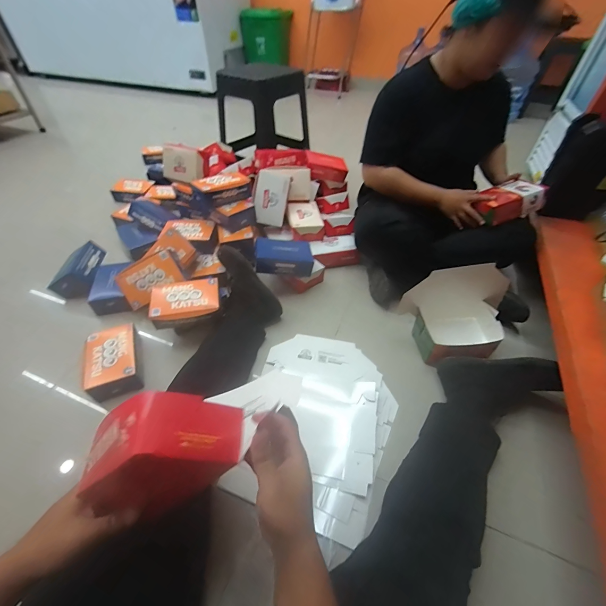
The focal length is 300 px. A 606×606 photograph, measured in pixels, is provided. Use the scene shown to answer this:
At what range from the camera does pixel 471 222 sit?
0.89m

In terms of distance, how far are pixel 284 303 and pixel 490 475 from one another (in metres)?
0.66

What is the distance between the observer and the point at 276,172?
1056 mm

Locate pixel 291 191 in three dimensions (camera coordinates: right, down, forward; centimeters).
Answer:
(-4.2, -41.0, 110.1)

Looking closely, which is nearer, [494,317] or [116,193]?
[494,317]

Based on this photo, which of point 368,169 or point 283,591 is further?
point 368,169

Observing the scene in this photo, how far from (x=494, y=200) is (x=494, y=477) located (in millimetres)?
704

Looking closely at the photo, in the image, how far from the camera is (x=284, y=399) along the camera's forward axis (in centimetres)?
73.6

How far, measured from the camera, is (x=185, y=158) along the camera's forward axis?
1.06 meters

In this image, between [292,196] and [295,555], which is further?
[292,196]

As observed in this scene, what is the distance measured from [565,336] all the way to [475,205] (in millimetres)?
428

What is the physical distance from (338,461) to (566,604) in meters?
0.39

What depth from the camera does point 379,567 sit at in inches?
18.88

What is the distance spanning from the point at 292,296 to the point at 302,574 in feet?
2.43

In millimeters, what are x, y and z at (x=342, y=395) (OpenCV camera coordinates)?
(99, 232, 747)

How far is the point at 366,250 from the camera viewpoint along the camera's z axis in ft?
3.33

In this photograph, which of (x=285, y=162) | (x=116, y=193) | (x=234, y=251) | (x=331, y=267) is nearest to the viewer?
(x=234, y=251)

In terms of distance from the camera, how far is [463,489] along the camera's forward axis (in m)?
0.55

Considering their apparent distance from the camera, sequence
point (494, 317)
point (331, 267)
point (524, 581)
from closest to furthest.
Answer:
point (524, 581), point (494, 317), point (331, 267)

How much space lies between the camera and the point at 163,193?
133.0 centimetres

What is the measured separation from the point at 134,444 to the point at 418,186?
37.11 inches

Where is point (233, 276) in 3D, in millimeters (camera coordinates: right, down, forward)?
(-209, -80, 894)

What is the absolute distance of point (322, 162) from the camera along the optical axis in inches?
50.20
